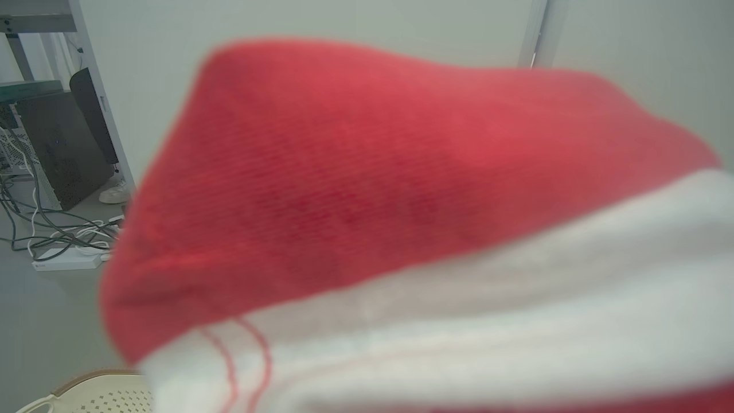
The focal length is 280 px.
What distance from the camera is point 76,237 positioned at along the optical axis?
3.057ft

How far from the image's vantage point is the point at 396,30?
56.7cm

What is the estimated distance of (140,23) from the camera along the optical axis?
1.831 ft

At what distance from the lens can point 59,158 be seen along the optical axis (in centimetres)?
109.6

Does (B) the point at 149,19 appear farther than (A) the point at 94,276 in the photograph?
No

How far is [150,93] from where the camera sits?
0.63m

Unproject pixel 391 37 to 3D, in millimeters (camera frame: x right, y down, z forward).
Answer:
(55, -349, 574)

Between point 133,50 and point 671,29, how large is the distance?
1.15m

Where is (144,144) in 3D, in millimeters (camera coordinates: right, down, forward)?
(-550, -155, 685)

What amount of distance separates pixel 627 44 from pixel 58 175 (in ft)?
6.23

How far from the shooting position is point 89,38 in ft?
1.87

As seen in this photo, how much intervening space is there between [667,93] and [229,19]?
978mm

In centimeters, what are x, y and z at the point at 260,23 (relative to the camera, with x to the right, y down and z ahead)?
(-21.3, -37.2, 56.1)

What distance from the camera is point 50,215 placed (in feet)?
3.53

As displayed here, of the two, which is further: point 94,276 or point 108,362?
point 94,276

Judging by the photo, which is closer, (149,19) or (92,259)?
(149,19)

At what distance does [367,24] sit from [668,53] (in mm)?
656

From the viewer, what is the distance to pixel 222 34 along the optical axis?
1.868 ft

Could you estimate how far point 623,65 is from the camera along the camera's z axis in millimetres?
584

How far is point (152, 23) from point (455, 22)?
625 millimetres

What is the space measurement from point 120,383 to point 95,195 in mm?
1289
